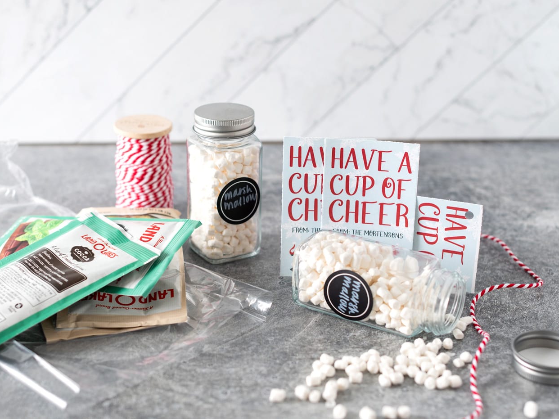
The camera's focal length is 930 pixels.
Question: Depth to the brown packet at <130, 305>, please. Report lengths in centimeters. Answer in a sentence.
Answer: The camera is 55.0 cm from the brown packet at <130, 305>.

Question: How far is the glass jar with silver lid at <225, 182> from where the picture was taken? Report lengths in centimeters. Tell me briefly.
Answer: 59.6 cm.

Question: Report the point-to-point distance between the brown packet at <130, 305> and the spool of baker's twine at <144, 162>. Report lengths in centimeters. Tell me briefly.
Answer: Roughly 13.5 cm.

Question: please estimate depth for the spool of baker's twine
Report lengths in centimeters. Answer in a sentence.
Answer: The camera is 65.0 cm from the spool of baker's twine.

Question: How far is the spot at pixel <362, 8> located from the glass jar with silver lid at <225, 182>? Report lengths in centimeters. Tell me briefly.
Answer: approx 27.1 cm

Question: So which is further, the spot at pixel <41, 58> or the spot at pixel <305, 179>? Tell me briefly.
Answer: The spot at pixel <41, 58>.

